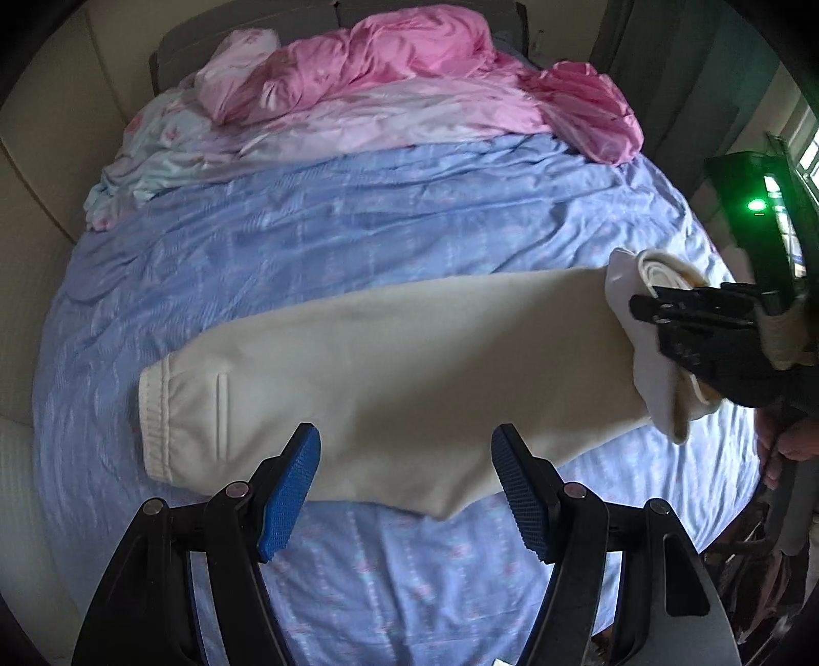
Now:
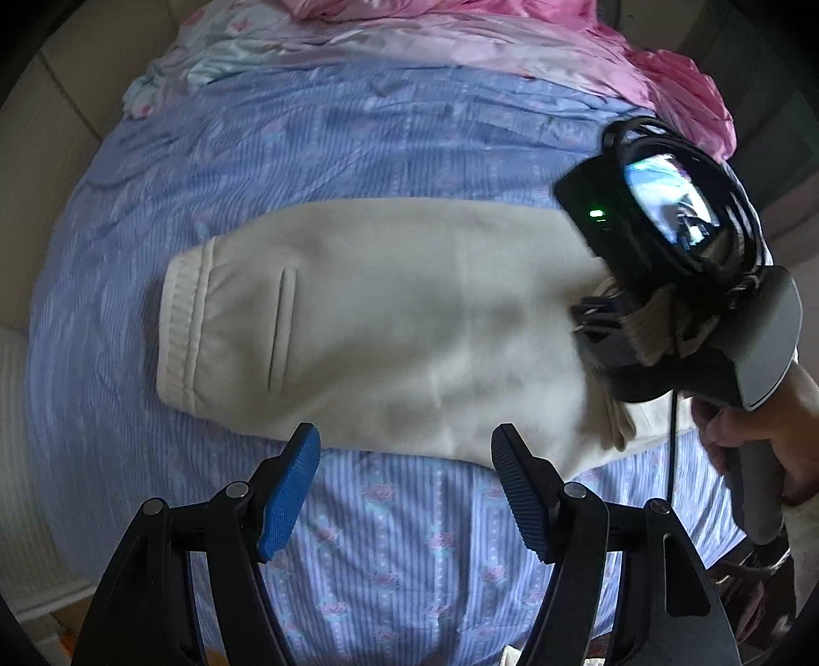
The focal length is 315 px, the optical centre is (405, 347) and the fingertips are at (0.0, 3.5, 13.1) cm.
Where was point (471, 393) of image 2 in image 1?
[360, 449]
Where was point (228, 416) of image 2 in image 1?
[195, 484]
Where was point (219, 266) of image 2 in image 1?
[174, 376]
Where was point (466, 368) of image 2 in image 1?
[353, 431]
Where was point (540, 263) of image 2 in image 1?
[408, 334]
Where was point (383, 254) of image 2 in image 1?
[283, 353]
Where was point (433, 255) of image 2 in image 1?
[321, 347]
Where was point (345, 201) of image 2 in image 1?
[252, 315]
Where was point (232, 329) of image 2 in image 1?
[189, 422]
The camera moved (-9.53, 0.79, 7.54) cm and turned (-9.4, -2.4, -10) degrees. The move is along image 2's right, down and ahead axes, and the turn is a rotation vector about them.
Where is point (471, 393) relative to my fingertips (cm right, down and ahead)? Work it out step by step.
In image 1: (360, 449)
Lens distortion: small
Without the rotation = (360, 449) rotated by (9.4, 2.4, 10) degrees = (363, 386)
Parallax in x = 363 − 471 = -108 px
Pixels from centre = 363 − 405 = -42 px
Depth = (focal length × move right − pixels from centre × move ahead) / parallax = (315 × (-9.53) − (-42) × 7.54) / (-108) = (-3001.95 − (-316.68)) / (-108) = -2685.27 / (-108) = 24.9 cm
Right of the camera = (x − centre x) × depth / focal length = (471 − 405) × 24.9 / 315 = 5.2 cm
Down from the camera = (y − centre y) × depth / focal length = (393 − 347) × 24.9 / 315 = 3.6 cm
From the fingertips = (right, down, depth) − fingertips = (5.2, 3.6, 24.9) − (0.0, 3.5, 13.1) = (5.2, 0.1, 11.8) cm
Between the fingers? no
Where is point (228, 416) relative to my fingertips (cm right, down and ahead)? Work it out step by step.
In image 1: (195, 484)
Lens distortion: too large to triangulate
Estimated depth ≈ 20.7 cm
Right of the camera ≈ -13.3 cm
Down from the camera ≈ 5.2 cm
From the fingertips = (right, down, depth) − fingertips = (-13.3, 5.2, 20.7) − (0.0, 3.5, 13.1) = (-13.3, 1.7, 7.6) cm
Between the fingers? no
